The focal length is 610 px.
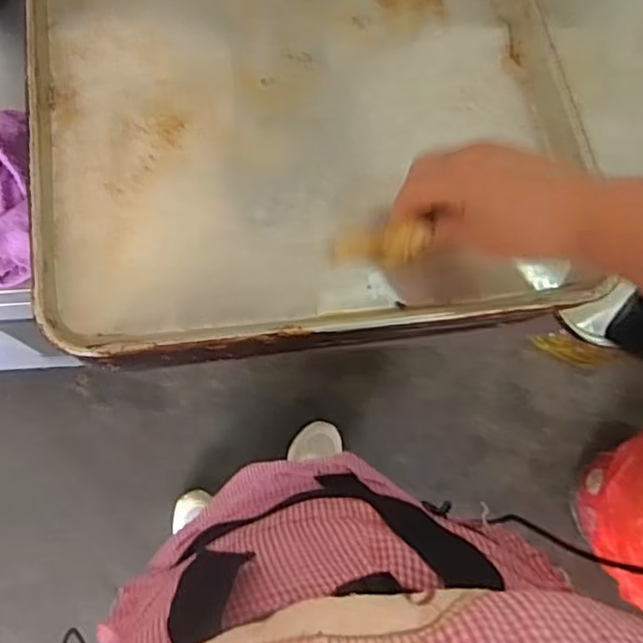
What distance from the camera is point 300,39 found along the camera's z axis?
0.47m

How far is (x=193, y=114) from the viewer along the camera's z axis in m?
0.45

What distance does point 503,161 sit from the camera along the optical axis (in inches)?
14.60

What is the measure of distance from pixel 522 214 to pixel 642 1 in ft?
1.54

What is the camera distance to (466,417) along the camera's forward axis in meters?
1.44

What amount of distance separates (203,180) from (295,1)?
0.18m

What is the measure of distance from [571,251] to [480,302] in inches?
4.24

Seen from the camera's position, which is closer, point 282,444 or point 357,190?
point 357,190

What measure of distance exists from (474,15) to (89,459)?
1.11 m

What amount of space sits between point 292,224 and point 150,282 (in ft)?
0.38

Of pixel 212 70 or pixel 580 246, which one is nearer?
pixel 580 246

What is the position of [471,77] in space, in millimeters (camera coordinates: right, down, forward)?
(120, -201, 503)

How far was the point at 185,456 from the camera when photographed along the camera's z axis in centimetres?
129.4

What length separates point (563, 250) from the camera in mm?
365

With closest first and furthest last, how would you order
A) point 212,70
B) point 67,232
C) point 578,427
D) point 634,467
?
1. point 67,232
2. point 212,70
3. point 634,467
4. point 578,427

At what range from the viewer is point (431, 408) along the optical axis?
1426 millimetres

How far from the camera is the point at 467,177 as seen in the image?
0.38 meters

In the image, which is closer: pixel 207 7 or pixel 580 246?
pixel 580 246

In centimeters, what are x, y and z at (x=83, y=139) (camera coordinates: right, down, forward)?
(-18.2, -13.9, 42.6)

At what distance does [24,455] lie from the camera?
1257 mm

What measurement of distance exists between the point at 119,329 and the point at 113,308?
0.01 metres

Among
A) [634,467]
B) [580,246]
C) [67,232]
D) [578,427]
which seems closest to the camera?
[580,246]

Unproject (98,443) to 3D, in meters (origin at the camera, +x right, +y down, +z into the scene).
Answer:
(-0.463, 0.247, 1.257)
